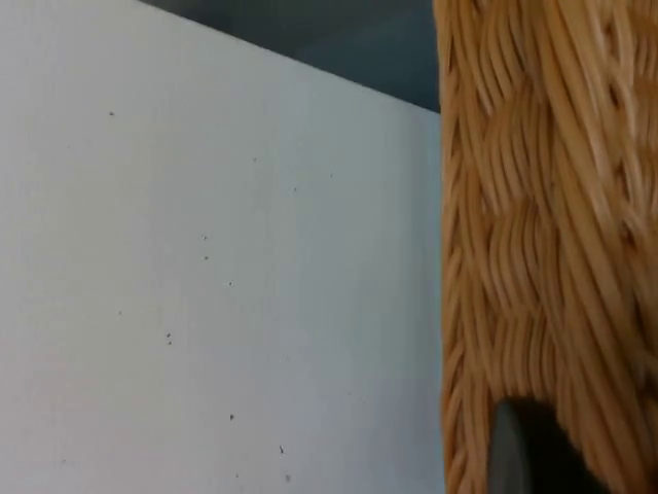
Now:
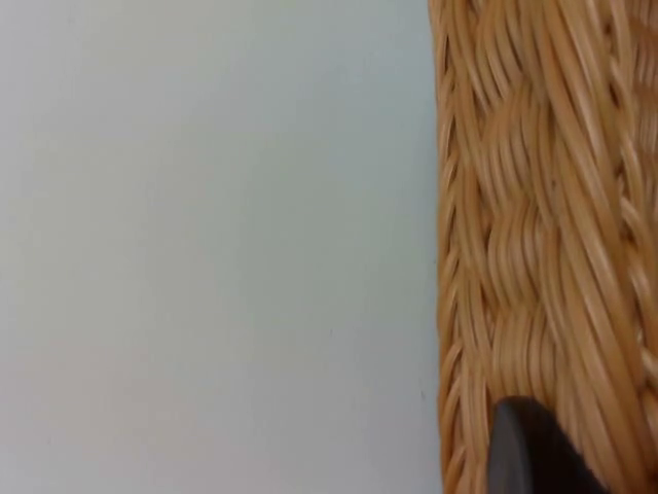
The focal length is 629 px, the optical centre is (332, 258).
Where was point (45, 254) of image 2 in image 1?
out of view
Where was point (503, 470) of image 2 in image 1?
on the gripper
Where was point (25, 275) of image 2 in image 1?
out of view
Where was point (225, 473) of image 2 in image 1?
out of view
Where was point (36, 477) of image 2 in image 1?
out of view
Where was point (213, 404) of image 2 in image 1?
out of view
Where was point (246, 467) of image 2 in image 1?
out of view
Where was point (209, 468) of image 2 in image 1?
out of view
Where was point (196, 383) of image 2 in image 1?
out of view
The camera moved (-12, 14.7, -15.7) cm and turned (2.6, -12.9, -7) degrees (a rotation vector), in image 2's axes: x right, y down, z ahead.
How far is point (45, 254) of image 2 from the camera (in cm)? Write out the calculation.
Same point in image 1: out of view, so can't triangulate
Depth ~ 23.1 cm
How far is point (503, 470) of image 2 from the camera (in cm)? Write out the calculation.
Same point in image 1: it moves with the camera, so can't triangulate
Depth ~ 10.5 cm
